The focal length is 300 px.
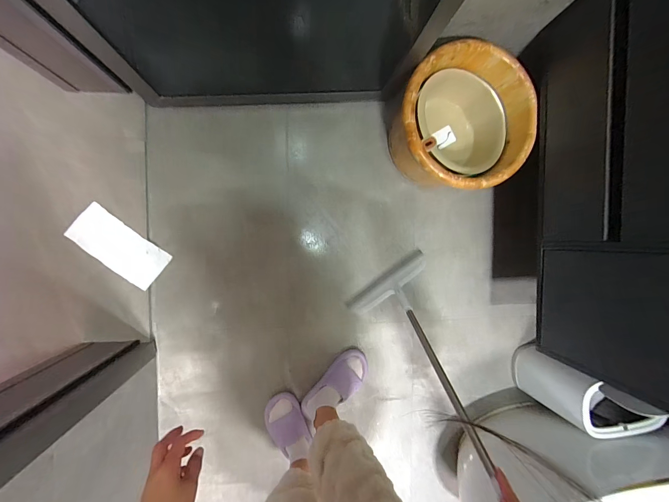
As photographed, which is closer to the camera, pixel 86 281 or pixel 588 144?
pixel 588 144

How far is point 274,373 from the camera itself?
99.0 centimetres

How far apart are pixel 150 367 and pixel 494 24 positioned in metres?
1.308

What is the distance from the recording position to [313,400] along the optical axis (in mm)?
971

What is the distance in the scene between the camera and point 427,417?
107.7 centimetres

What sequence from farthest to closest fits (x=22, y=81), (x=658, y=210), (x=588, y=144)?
(x=22, y=81) > (x=588, y=144) > (x=658, y=210)

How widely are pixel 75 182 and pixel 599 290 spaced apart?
1339 mm

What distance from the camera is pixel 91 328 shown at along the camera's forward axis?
2.875ft

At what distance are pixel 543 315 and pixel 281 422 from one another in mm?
820

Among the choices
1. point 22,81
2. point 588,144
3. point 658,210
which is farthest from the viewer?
point 22,81

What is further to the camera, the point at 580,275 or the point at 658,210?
the point at 580,275

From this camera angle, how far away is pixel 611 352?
2.034ft

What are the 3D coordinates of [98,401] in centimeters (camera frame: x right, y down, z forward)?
(-51.2, 32.7, 65.2)

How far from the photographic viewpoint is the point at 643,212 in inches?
21.76

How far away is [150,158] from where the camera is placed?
0.882 meters

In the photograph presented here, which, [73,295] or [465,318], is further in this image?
[465,318]

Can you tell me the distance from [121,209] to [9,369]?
55.2 centimetres

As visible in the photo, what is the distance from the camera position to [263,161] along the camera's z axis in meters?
0.933

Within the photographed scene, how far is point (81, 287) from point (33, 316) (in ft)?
0.552

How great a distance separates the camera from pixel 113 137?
2.825 ft

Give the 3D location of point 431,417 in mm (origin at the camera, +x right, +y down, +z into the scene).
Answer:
(349, 597, 1077)

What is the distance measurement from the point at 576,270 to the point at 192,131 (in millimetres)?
1071

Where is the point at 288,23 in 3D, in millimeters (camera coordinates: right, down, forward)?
(-158, -782, 1034)
